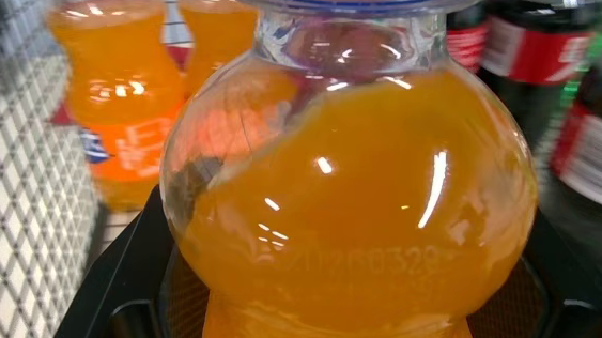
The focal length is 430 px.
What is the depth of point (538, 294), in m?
0.060
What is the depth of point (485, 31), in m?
0.256
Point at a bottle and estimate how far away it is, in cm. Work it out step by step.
Location: (541, 13)
Edges: (489, 1), (591, 33)
Apparent span = √((591 - 489)² + (33 - 1)²) = 107 px
Real span ≈ 5.9 cm
Distance = focal length × real span / apparent span = 430 × 5.9 / 107 = 23.7 cm
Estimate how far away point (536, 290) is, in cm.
6.1
